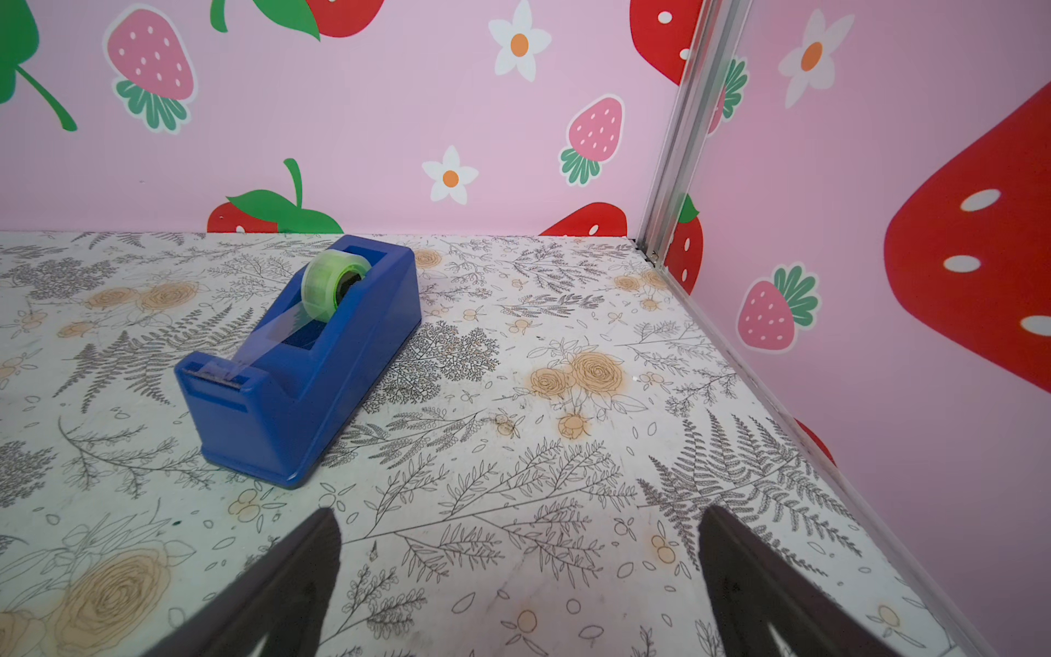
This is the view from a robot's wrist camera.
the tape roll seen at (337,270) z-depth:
22.3 cm.
